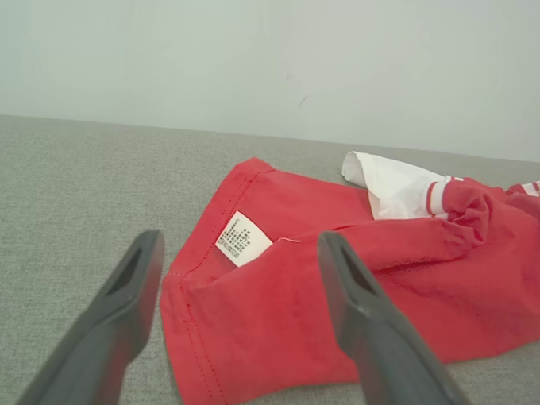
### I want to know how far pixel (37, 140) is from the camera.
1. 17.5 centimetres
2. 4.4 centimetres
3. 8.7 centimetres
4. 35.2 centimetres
4. 35.2 centimetres

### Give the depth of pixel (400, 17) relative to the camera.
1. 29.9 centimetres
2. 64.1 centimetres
2. 64.1 centimetres

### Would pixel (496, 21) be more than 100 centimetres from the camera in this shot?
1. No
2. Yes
1. No

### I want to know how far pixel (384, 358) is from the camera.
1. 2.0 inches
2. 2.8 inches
2. 2.8 inches

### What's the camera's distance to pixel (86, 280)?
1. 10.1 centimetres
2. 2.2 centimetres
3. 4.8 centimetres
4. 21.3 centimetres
4. 21.3 centimetres

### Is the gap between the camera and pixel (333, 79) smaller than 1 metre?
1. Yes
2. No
1. Yes

